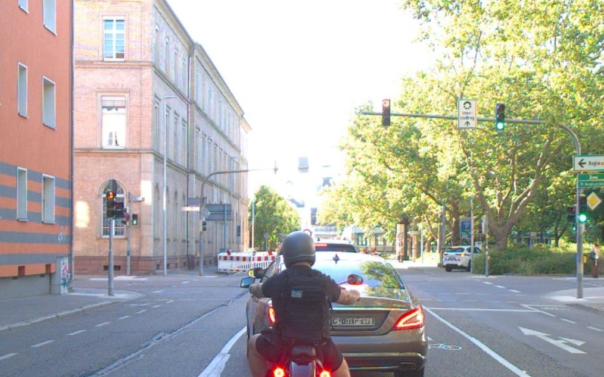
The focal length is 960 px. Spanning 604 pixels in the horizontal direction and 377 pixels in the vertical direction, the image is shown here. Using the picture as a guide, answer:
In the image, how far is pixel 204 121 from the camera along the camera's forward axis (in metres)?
66.4

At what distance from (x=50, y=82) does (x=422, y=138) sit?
34.4m

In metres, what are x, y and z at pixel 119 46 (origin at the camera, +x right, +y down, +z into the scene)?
(-9.16, -6.79, 49.34)

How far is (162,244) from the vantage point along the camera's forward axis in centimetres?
5159

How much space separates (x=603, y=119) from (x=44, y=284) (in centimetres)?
3226

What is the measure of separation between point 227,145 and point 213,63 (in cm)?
1431

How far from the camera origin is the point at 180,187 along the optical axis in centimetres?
5783

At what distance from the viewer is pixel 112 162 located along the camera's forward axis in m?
48.8

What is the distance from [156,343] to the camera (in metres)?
15.6

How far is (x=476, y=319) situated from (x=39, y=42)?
50.1 ft

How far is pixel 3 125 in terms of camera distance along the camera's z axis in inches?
993

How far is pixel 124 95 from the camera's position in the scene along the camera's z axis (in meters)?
49.0

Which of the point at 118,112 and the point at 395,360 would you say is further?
the point at 118,112

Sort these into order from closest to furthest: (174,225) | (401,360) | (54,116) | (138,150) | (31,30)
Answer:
(401,360) < (31,30) < (54,116) < (138,150) < (174,225)

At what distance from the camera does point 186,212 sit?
198ft

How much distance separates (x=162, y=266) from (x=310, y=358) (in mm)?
45082

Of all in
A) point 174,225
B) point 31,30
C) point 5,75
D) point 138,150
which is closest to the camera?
point 5,75

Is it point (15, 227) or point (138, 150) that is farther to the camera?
point (138, 150)

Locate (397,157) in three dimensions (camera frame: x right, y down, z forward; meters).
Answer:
(7.04, -2.16, 71.32)

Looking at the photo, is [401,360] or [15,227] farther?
[15,227]

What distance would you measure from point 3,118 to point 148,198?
76.9 feet

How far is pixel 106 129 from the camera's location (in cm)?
4935

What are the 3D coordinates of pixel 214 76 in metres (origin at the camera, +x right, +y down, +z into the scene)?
(-6.38, -7.76, 70.91)
